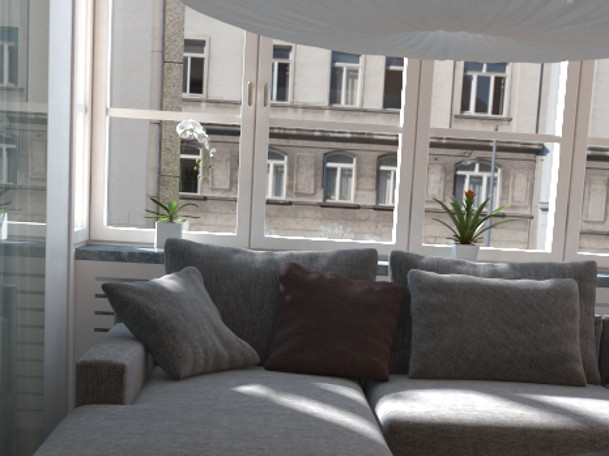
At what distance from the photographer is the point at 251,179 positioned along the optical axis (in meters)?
5.03

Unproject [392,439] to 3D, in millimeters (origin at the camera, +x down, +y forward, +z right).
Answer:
(658, 3554, 275)

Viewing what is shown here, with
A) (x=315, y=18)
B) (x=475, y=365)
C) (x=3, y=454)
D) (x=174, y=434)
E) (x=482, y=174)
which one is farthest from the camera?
(x=482, y=174)

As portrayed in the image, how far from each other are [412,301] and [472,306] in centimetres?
22

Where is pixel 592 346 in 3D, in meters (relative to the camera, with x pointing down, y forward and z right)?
(0.46, 4.42, 1.11)

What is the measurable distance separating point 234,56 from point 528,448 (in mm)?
59230

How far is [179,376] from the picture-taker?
3865 mm

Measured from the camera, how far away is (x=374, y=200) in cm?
5978

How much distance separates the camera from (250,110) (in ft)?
16.5

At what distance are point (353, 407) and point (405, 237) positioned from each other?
1.56 m

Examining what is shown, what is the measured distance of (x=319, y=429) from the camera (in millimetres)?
3209

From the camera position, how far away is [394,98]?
59639 millimetres

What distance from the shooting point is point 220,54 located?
62022 mm

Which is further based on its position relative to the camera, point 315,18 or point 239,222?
point 239,222

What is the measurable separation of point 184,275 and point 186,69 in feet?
194

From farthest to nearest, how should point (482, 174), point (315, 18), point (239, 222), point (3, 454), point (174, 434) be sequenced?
point (482, 174)
point (239, 222)
point (3, 454)
point (174, 434)
point (315, 18)

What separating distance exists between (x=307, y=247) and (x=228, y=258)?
68cm

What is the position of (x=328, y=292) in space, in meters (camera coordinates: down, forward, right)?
(0.24, 4.28, 0.09)

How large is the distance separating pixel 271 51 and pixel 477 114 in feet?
178

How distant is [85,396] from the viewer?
3477 millimetres

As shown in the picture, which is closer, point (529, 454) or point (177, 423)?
point (177, 423)

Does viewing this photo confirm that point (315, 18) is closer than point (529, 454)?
Yes

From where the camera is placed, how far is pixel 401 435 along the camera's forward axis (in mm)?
3552
